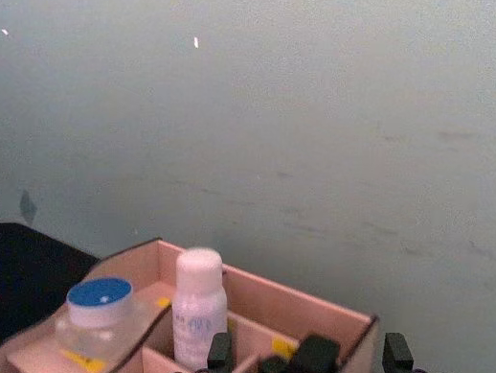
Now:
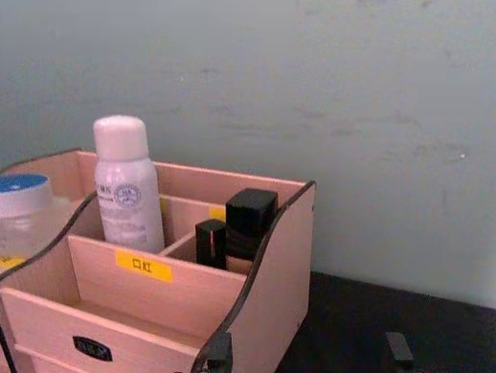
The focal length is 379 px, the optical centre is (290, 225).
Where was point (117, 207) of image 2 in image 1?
[188, 335]
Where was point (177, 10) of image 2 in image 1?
[261, 119]
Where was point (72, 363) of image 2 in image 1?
out of view
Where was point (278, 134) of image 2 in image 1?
[346, 243]
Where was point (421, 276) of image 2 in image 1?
out of view
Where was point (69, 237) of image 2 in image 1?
[143, 350]
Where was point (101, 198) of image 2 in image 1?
[175, 324]
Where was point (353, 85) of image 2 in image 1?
[427, 211]
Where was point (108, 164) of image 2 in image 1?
[185, 296]
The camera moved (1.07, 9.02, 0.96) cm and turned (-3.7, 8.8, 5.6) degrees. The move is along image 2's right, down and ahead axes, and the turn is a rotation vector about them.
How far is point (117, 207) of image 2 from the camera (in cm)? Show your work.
In image 1: (188, 335)
Lens distortion: small
Corrected for the turn = (188, 335) rotated by (3.7, -8.8, -5.6) degrees = (136, 327)
Parallax in y = 327 - 207 = 120 px
Pixels from centre = 327 - 225 = 102 px
Depth = (focal length * move down - pixels from centre * move ahead) / parallax = (379 * 9.02 - 102 * 0.96) / 120 = (3418.58 - 97.92) / 120 = 3320.66 / 120 = 27.7 cm
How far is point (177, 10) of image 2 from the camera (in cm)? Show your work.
In image 1: (261, 119)
Lens distortion: small
Corrected for the turn = (261, 119) rotated by (3.7, -8.8, -5.6) degrees = (188, 95)
Parallax in y = 95 - 10 = 85 px
Pixels from centre = 95 - 225 = -130 px
Depth = (focal length * move down - pixels from centre * move ahead) / parallax = (379 * 9.02 - (-130) * 0.96) / 85 = (3418.58 - (-124.8)) / 85 = 3543.38 / 85 = 41.7 cm
